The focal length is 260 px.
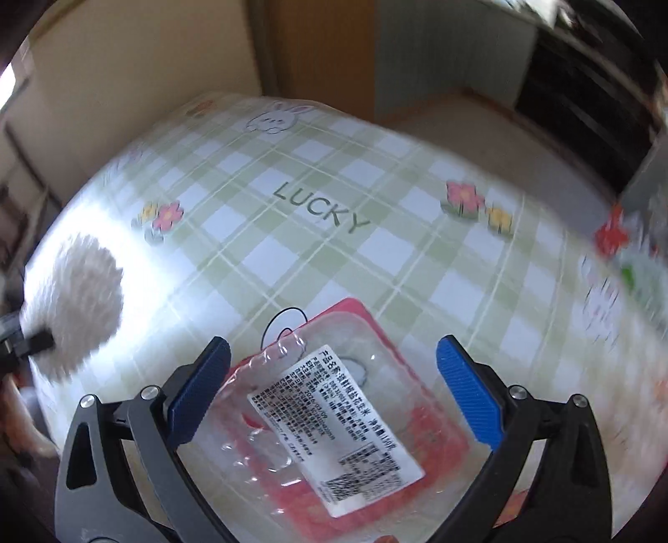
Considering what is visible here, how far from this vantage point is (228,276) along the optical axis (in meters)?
0.19

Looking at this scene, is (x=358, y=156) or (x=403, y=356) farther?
(x=358, y=156)

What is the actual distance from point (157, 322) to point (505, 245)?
0.30 m

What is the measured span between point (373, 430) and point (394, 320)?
8.2 cm

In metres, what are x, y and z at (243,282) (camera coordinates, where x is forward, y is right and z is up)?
(0.184, -0.068, -0.011)

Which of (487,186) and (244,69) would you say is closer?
(487,186)

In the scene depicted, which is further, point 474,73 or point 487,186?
point 474,73

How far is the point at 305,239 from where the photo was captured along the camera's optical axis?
0.20m

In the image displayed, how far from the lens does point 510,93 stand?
3.407 ft

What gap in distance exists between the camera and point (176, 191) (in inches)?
9.57

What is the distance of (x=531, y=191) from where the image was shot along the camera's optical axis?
2.744ft

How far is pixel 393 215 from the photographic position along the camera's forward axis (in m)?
0.20

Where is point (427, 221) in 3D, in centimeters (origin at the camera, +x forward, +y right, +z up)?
(20.0, 7.6, 3.8)

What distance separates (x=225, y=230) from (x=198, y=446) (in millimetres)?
176

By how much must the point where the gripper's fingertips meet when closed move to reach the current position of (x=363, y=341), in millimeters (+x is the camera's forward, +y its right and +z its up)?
(30, 17, -10)

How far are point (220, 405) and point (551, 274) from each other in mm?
282

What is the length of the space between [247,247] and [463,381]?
177 millimetres

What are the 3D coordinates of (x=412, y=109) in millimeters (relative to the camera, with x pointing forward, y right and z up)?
(1077, 393, 799)

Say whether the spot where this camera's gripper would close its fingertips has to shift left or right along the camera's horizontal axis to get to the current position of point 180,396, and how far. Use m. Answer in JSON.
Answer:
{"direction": "left", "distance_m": 0.052}

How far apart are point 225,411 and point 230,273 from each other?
0.337 feet

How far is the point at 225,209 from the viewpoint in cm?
22.1

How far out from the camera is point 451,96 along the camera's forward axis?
118.5 cm

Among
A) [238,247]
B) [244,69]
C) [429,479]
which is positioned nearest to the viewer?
[429,479]

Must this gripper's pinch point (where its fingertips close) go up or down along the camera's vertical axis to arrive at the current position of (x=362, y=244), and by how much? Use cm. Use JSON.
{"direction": "up", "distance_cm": 5.4}

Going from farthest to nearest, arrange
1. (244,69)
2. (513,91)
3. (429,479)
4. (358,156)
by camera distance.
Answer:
(513,91), (244,69), (358,156), (429,479)

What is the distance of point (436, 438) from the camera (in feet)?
0.41

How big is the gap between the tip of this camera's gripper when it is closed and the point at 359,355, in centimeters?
3.5
